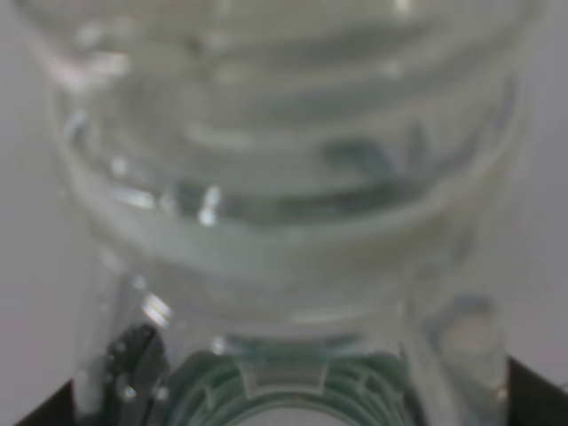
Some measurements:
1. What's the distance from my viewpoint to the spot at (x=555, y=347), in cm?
About 23.3 cm.
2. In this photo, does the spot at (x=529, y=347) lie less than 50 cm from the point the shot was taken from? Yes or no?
Yes.
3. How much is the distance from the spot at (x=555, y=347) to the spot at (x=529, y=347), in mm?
About 11 mm.
